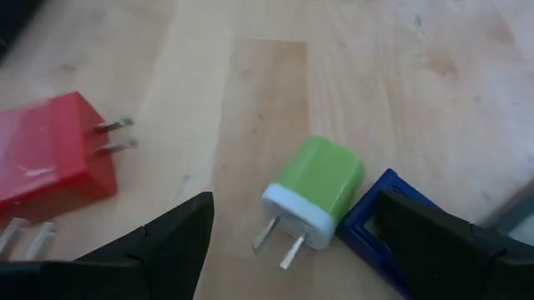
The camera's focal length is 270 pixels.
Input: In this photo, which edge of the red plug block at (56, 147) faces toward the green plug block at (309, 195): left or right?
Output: right
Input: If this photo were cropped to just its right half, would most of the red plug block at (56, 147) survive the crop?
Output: no
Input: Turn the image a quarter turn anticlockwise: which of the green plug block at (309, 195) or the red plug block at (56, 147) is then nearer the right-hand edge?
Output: the green plug block
